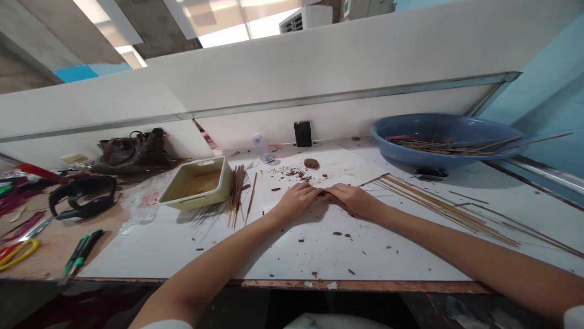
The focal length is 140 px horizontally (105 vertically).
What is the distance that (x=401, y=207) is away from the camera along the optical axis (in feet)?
1.28

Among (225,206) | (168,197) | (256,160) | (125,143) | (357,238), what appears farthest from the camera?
(125,143)

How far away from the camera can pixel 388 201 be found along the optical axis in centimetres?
40.8

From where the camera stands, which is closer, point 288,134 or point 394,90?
point 394,90

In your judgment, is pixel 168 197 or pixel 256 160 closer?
pixel 168 197

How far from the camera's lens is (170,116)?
63.2 centimetres

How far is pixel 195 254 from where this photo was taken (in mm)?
359

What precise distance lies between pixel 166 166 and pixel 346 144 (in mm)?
974

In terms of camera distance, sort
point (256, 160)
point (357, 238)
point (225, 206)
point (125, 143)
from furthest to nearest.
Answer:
point (125, 143)
point (256, 160)
point (225, 206)
point (357, 238)

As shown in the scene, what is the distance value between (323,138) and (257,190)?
0.50m

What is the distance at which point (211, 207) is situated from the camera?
1.596ft

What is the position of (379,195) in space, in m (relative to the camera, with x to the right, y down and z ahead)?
(0.275, 0.126, 0.430)

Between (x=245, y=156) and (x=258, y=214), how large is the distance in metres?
0.45

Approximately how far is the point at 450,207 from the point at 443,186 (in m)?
0.10

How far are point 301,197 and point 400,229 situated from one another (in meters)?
0.23

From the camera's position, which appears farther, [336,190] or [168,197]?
[168,197]

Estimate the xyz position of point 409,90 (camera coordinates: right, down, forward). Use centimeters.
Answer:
(43.7, -35.7, 51.3)

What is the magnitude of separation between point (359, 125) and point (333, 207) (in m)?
0.56

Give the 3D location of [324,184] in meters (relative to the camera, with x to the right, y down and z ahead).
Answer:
(0.122, 0.092, 0.485)

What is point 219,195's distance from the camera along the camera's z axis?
20.46 inches

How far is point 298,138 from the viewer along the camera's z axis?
0.70 metres

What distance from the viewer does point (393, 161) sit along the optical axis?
1.819 feet

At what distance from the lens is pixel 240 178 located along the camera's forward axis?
0.59m
